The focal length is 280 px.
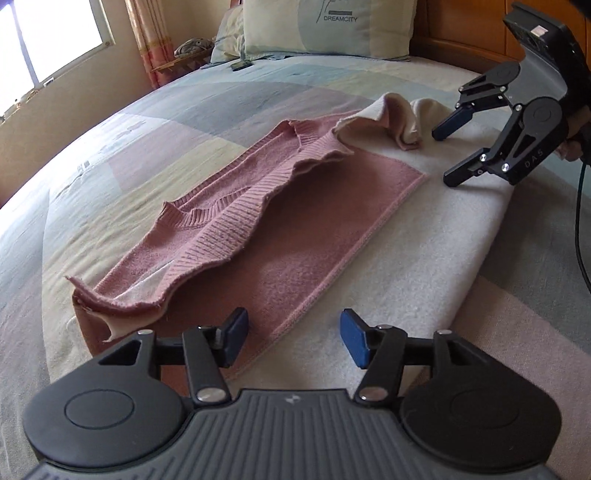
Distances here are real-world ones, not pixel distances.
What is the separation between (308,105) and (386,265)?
0.346 m

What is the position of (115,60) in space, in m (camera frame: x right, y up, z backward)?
(-1.357, 1.443, -1.386)

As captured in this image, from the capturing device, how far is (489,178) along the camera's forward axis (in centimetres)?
22.4

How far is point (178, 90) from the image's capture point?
80.9cm

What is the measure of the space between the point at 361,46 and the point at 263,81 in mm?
322

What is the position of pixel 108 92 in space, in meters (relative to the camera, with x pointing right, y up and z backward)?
(-1.417, 1.203, -1.493)

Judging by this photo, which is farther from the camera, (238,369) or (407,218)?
(407,218)

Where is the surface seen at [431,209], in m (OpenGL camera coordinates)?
(0.120, 0.035, -0.216)

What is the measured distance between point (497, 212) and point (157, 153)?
1.590 ft

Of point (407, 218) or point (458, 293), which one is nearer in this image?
point (458, 293)

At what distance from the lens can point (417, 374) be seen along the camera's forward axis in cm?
13.0

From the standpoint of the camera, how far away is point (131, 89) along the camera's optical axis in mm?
1606

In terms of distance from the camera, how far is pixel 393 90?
0.432 metres

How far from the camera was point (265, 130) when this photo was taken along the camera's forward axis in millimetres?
375

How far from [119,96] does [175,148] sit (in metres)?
1.932

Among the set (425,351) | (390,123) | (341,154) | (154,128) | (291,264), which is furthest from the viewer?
(154,128)

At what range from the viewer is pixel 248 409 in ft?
0.190

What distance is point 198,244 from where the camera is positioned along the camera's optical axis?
7.47 inches

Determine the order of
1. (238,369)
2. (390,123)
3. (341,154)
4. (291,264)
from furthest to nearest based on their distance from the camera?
1. (390,123)
2. (341,154)
3. (291,264)
4. (238,369)

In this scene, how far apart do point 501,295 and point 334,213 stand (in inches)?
5.96

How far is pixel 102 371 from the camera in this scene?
0.062 meters

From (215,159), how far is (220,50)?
1.189 metres

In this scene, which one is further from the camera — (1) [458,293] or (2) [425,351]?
(1) [458,293]
